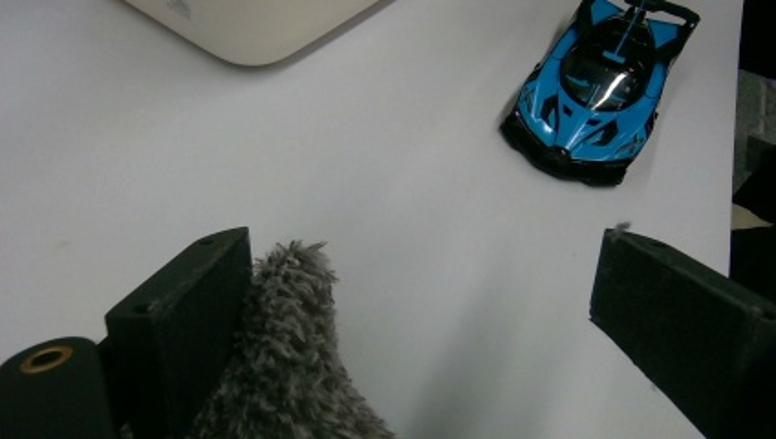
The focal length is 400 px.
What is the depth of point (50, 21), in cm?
24.4
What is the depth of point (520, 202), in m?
0.194
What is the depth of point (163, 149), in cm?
19.6
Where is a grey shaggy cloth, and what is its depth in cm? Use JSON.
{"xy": [286, 397], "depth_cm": 7.4}
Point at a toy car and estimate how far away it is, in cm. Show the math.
Location: (577, 123)
Edges: (548, 53), (656, 112)
Size in pixels = sqrt((656 - 548)^2 + (112 - 53)^2) = 123 px
Real size ≈ 6.4 cm
Distance = focal length * real size / size in pixels = 400 * 6.4 / 123 = 20.8 cm
